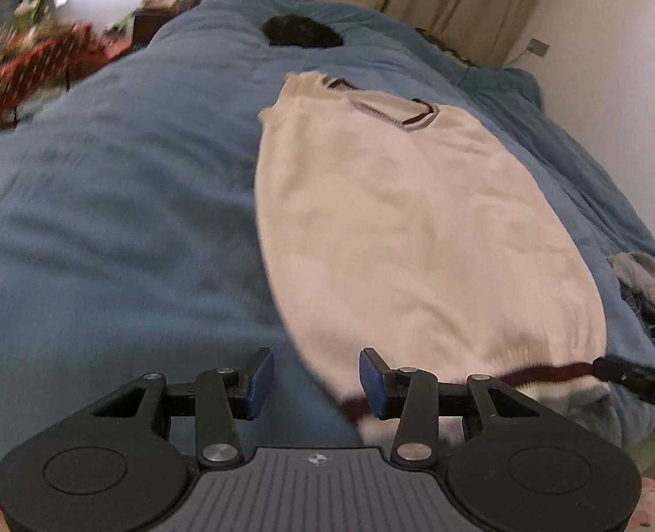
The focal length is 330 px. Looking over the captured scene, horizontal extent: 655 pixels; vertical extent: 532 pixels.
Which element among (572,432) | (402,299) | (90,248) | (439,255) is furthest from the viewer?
(439,255)

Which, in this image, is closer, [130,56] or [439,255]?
[439,255]

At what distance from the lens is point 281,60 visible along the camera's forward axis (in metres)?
0.697

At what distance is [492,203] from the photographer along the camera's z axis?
1.191 feet

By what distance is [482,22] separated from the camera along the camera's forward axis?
130.6 cm

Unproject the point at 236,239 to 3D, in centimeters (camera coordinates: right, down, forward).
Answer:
(-7.4, -2.2, 26.0)

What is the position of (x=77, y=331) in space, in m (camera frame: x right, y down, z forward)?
(-0.126, 0.031, 0.128)

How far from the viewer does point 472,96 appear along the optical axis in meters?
1.246

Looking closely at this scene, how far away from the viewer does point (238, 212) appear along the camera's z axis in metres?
0.277

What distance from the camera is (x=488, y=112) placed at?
1107mm

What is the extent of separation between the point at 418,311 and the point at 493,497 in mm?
184

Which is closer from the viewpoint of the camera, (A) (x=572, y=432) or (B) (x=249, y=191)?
(A) (x=572, y=432)

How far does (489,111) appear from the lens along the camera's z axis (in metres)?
1.127

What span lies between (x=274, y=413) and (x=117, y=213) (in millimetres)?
179

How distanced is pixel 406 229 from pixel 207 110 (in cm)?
30.9

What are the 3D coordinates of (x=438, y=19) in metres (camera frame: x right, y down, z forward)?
(0.607, -1.346, 1.345)

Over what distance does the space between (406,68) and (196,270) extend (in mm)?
888

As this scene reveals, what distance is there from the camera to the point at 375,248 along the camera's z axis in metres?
0.263

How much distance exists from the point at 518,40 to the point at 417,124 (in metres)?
1.695

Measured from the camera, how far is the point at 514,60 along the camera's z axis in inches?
54.37

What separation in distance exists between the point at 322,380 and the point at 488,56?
2052 millimetres

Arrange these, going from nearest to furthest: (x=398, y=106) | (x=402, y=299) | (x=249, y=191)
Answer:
1. (x=402, y=299)
2. (x=249, y=191)
3. (x=398, y=106)

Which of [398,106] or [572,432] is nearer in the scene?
[572,432]
